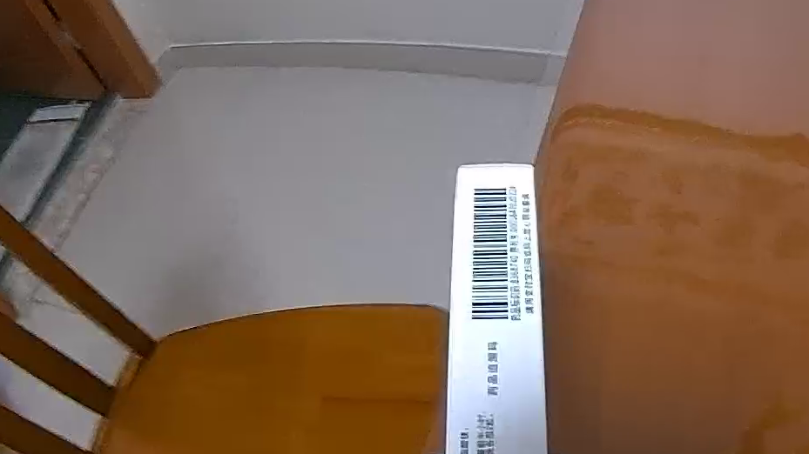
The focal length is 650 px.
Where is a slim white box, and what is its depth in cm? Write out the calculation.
Location: (496, 386)
Edges: (446, 406), (547, 406)
Span in the image = 547 − 446 = 101 px
Actual span ≈ 1.9 cm
Depth = focal length × actual span / span in the image = 650 × 1.9 / 101 = 12.2 cm
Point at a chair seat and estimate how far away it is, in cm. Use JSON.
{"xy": [274, 412], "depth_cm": 59.0}
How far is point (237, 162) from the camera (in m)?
1.322
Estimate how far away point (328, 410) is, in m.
0.587
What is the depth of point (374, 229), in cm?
118.0
